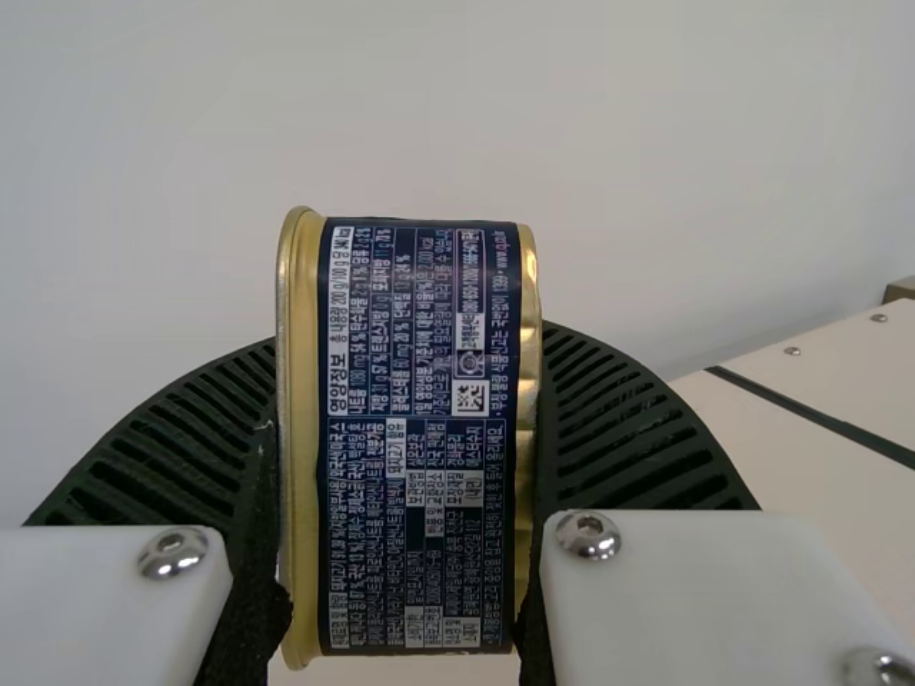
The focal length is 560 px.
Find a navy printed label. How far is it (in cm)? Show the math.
Location: (418, 299)
Edge pixels: (416, 653), (419, 224)
Size in the image = √((419 − 416)² + (653 − 224)²) = 429 px
True size ≈ 8.0 cm
Distance = focal length × true size ÷ size in the image = 560 × 8.0 ÷ 429 = 10.4 cm
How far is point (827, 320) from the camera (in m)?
0.617
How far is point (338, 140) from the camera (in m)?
0.337
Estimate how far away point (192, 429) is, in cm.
9.3
